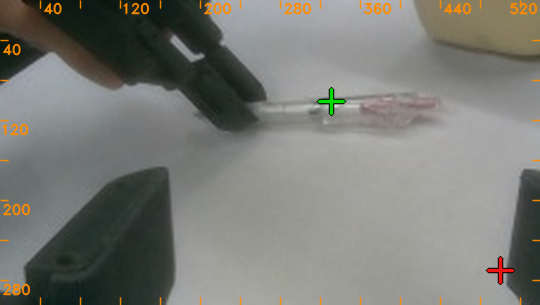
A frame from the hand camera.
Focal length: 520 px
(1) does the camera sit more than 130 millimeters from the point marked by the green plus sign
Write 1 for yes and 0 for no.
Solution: 1
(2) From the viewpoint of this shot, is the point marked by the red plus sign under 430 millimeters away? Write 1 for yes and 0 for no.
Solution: 1
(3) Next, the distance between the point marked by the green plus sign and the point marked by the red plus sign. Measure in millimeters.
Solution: 123 millimeters
